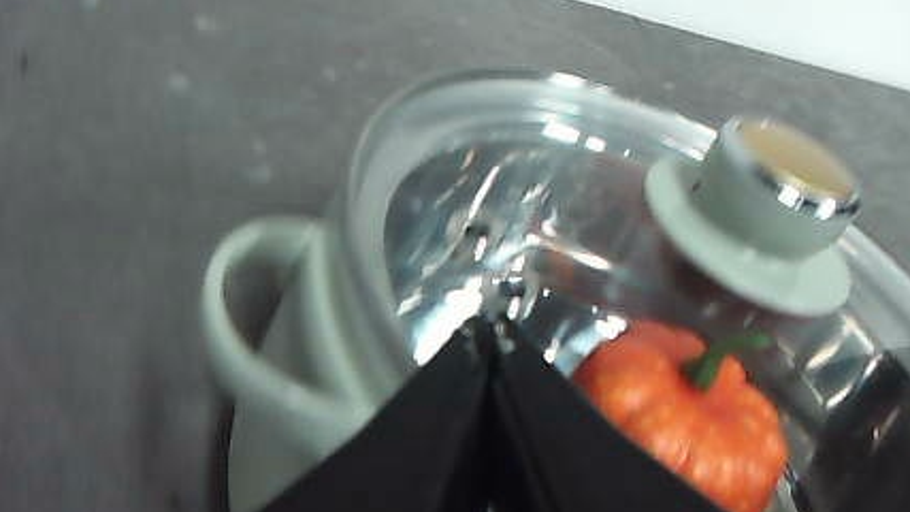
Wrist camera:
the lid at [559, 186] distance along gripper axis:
25 cm
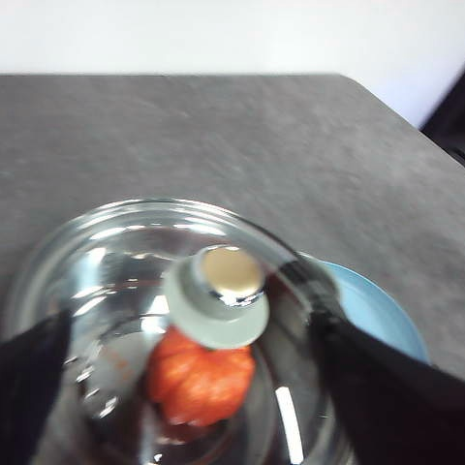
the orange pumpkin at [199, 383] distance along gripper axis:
14 cm
